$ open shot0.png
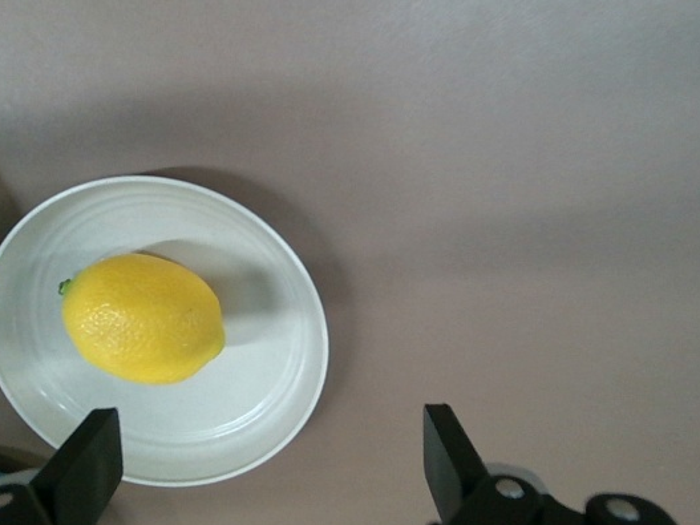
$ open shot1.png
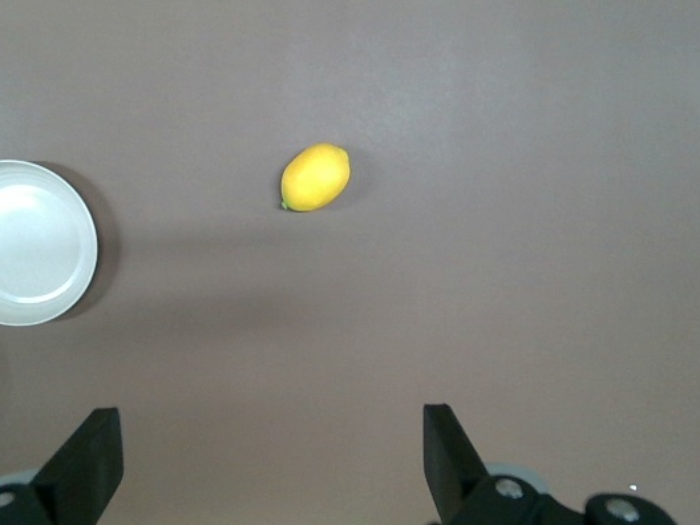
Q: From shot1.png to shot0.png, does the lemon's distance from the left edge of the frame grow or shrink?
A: Shrink.
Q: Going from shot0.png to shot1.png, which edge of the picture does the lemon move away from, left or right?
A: Left.
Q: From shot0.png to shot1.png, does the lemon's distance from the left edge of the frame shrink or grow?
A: Grow.
